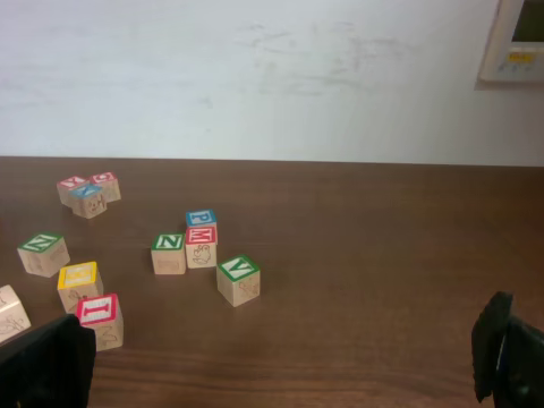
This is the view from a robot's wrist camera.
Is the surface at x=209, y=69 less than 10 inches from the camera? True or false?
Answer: False.
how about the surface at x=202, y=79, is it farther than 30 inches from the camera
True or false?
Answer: False.
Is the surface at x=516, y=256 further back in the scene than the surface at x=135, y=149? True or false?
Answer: False.
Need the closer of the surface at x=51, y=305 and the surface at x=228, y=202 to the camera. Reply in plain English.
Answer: From the camera's viewpoint, the closer of the surface at x=51, y=305 and the surface at x=228, y=202 is the surface at x=51, y=305.
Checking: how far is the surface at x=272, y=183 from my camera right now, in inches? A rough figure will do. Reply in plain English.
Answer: The surface at x=272, y=183 has a depth from the camera of 22 inches.
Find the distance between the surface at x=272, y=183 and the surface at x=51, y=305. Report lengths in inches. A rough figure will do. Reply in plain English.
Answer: In the real scene, the surface at x=272, y=183 and the surface at x=51, y=305 are separated by 13 inches, point to point.
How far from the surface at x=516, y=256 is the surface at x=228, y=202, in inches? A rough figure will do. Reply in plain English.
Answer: From the surface at x=228, y=202 to the surface at x=516, y=256 it is 14 inches.
